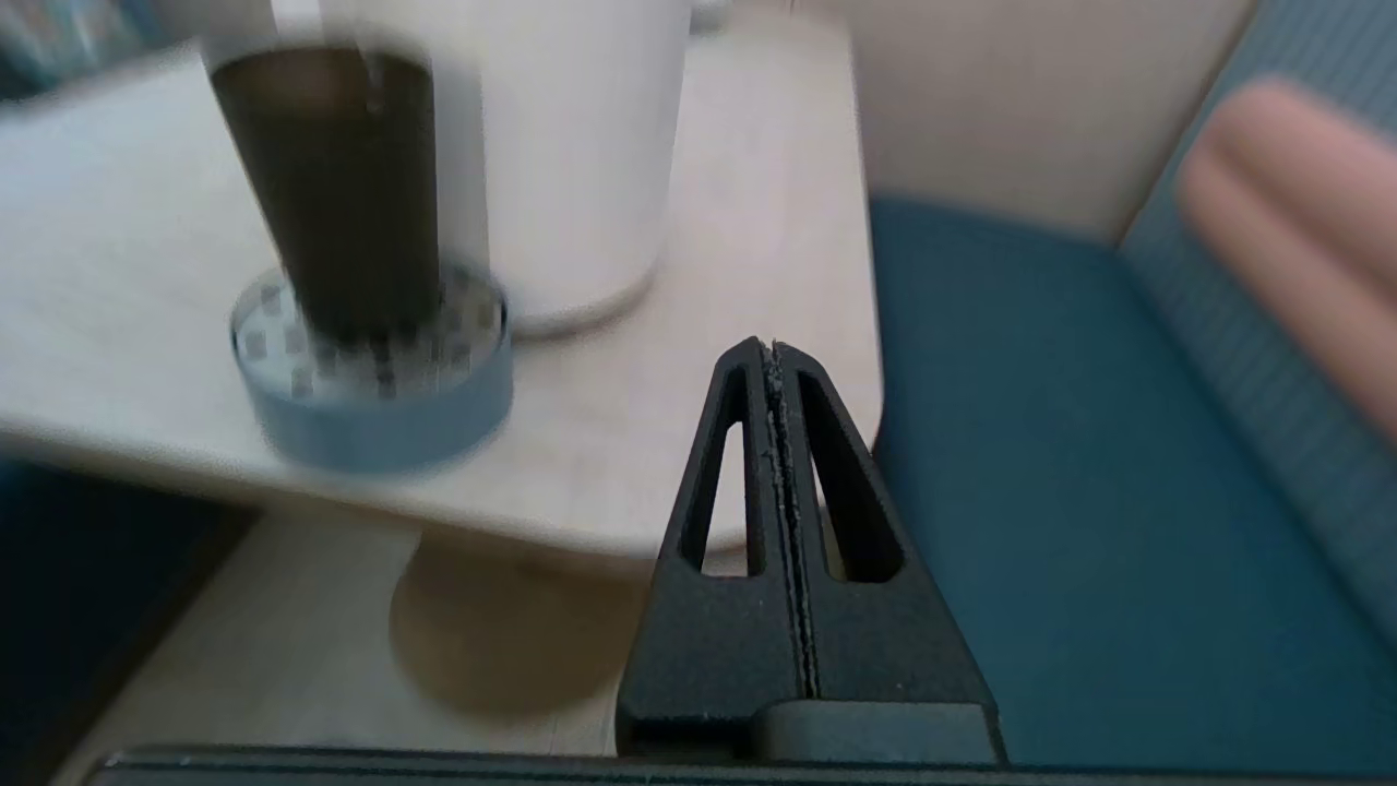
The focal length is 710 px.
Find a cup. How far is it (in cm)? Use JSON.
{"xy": [332, 189], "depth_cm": 26.5}
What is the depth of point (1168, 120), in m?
1.157
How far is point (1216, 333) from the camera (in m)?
1.043
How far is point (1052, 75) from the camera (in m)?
1.152
